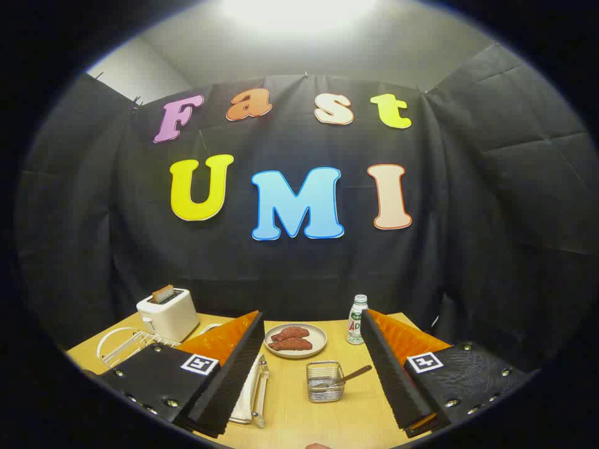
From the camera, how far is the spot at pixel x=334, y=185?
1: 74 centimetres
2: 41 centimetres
1
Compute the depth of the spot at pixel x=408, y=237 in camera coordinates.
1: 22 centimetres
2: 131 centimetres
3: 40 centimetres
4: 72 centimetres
4
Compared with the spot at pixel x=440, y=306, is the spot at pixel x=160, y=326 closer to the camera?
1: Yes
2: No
1
